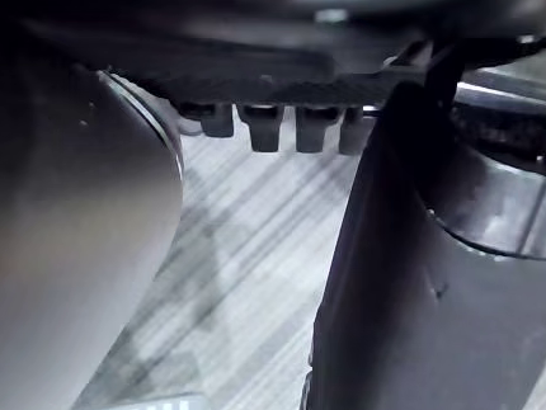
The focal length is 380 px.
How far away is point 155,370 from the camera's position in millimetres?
675

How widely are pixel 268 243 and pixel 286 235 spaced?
0.033m

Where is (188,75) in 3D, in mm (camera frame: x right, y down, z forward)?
(-14, -21, 63)

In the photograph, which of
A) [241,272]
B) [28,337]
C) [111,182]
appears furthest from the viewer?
[241,272]

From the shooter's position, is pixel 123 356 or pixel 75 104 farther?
pixel 123 356

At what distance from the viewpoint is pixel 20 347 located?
0.062 meters

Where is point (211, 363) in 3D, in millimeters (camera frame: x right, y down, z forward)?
(-108, 283, 687)

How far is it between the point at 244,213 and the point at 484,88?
60.0 centimetres

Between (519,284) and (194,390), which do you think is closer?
(519,284)

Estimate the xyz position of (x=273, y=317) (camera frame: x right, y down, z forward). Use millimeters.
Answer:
(1, 205, 686)

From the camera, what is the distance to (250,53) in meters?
0.053

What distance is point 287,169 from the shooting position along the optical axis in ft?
2.079

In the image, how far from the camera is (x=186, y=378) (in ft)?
2.253

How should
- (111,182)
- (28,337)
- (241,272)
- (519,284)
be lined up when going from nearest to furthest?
1. (519,284)
2. (28,337)
3. (111,182)
4. (241,272)

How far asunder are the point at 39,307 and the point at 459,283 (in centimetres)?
6.4

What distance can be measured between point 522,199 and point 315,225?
624 mm

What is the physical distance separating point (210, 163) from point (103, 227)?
0.542 metres

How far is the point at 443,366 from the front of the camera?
0.165ft

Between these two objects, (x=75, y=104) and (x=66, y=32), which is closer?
(x=66, y=32)

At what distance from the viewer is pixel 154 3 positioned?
46 millimetres

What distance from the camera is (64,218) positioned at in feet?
0.229

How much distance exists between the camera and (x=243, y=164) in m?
0.623
